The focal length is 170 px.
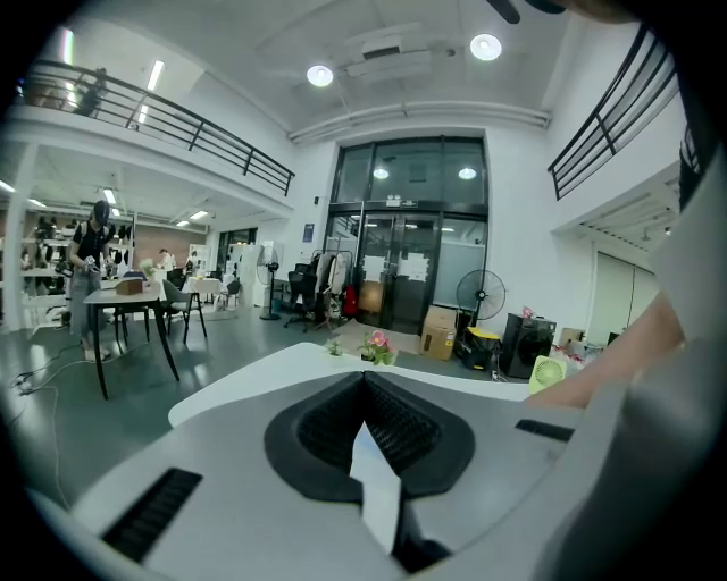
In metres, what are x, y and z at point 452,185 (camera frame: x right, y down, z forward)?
(2.037, -2.299, 3.340)

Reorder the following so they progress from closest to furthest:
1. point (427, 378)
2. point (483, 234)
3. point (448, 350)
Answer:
1. point (427, 378)
2. point (448, 350)
3. point (483, 234)

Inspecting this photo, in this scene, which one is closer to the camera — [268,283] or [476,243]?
[476,243]

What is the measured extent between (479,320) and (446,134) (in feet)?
14.649

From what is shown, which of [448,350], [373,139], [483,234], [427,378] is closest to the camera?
[427,378]

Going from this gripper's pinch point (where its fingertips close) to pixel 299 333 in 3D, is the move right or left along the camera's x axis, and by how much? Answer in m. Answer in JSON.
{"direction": "left", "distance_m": 1.171}

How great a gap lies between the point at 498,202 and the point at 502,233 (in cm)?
64.9

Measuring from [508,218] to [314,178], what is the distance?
4.837 m

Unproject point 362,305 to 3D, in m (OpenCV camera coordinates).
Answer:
(0.004, 0.465, 4.155)

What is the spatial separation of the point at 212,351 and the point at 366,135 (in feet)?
18.671

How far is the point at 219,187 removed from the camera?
8.584 feet

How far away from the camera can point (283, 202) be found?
4.199m

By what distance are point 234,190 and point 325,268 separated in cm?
269.9

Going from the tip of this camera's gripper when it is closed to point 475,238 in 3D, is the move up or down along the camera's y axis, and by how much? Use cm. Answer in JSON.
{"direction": "up", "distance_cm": 106.2}

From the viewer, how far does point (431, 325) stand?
2749 mm

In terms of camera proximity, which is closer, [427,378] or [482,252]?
[427,378]

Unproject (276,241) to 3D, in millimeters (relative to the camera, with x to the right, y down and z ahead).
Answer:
(-2588, -1373, 4807)

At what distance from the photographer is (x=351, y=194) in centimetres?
433.1

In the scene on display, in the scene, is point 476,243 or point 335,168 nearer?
point 476,243

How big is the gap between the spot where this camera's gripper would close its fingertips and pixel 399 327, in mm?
3913

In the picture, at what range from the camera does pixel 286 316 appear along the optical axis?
3917 mm

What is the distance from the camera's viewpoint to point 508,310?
2735mm

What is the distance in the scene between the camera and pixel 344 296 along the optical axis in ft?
12.540

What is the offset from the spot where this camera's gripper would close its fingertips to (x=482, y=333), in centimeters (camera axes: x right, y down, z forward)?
(185.7, 67.4, 223.5)

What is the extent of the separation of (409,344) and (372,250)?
2.279 metres

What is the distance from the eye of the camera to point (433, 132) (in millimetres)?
3246

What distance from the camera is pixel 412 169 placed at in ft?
12.079
